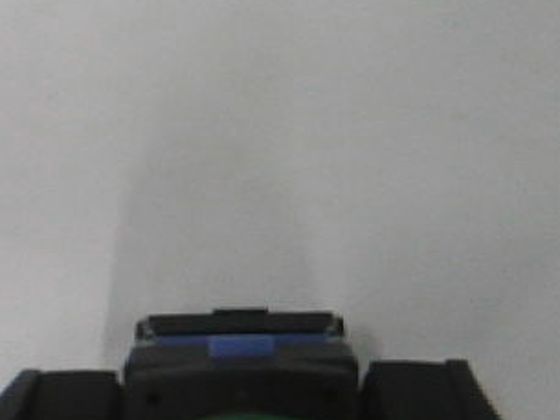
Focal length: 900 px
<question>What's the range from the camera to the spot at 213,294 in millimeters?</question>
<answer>151 mm</answer>
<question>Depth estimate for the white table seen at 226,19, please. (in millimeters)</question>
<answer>149 mm</answer>
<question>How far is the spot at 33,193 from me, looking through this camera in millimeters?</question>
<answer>150 mm</answer>
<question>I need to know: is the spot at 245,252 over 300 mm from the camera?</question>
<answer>Nope</answer>
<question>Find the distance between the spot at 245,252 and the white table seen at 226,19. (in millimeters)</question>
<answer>39 mm</answer>
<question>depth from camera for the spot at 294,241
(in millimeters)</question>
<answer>151 mm</answer>
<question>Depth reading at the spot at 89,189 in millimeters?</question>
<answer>150 mm</answer>
